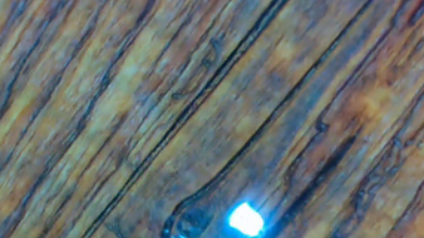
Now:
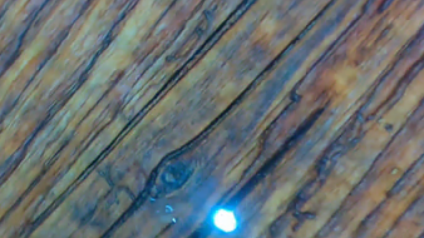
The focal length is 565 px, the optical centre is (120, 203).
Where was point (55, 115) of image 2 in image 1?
[54, 168]
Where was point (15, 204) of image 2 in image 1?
out of view
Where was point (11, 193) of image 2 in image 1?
out of view
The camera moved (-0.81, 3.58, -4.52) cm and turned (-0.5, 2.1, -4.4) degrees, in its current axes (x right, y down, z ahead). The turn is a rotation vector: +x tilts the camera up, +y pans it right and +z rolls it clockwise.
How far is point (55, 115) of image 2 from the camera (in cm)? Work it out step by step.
In image 1: (54, 168)
Lens distortion: small
With the camera's turn undone = (54, 168) rotated by (0.5, -2.1, 4.4) degrees = (36, 157)
Parallax in y = 157 - 115 = 42 px
Pixels from centre = 157 - 203 = -46 px
Depth = (focal length * move down - pixels from centre * move ahead) / parallax = (565 * 3.58 - (-46) * (-4.52)) / 42 = (2022.7 - 207.92) / 42 = 1814.78 / 42 = 43.2 cm
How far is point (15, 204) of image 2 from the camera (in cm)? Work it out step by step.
In image 1: out of view, so can't triangulate
Estimated depth ≈ 44.0 cm
